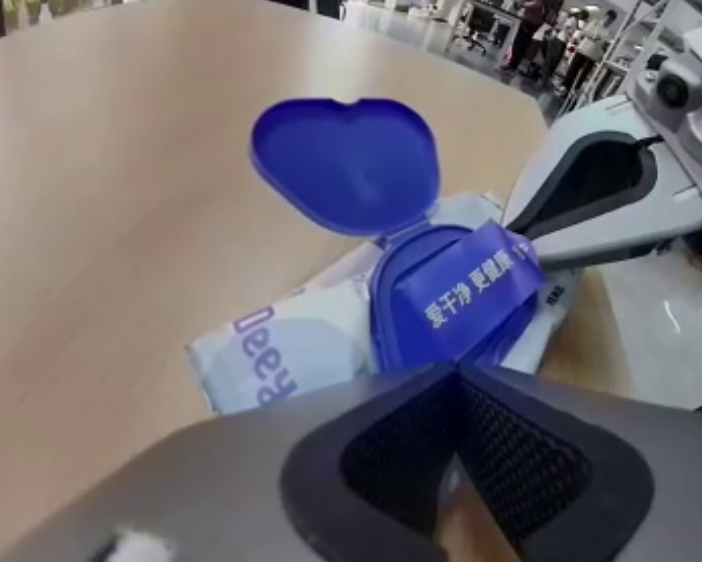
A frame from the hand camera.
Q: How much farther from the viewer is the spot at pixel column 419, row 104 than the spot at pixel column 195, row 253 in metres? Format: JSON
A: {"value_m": 0.199}
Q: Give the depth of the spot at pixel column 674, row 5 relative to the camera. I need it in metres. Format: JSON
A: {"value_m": 0.654}
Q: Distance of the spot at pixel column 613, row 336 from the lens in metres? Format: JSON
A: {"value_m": 0.183}
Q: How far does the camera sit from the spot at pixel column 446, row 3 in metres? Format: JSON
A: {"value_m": 3.976}
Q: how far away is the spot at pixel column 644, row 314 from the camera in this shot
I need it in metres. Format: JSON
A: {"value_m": 1.266}
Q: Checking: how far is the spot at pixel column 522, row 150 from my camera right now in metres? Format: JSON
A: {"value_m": 0.357}
